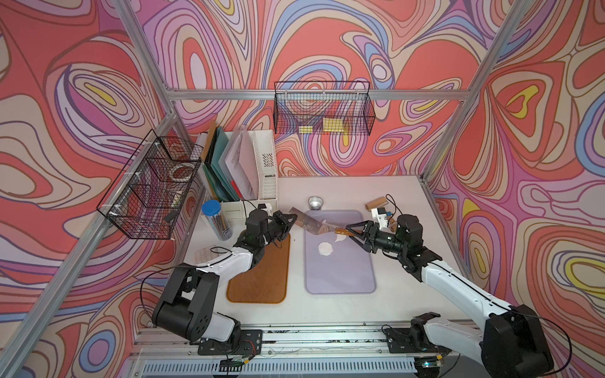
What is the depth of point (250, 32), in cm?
77.7
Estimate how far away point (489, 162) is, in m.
0.83
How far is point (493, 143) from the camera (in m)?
0.81
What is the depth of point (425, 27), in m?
0.77
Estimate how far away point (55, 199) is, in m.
0.52
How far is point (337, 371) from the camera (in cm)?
70.9
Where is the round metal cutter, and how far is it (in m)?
(315, 202), 1.113 m
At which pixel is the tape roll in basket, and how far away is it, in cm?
(172, 172), 87.8 cm
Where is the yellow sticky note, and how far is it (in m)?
(329, 124), 0.917 m
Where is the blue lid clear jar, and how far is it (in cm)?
(218, 221), 89.3 cm
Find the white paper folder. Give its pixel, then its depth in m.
(240, 162), 0.859 m
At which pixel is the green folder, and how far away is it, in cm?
(226, 193), 97.4 cm
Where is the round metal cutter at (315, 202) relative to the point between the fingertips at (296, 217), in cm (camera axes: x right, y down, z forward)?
8.1, -5.4, 24.0
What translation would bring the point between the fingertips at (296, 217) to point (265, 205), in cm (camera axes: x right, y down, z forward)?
-11.5, -4.7, -2.3
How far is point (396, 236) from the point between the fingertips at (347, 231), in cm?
16.7
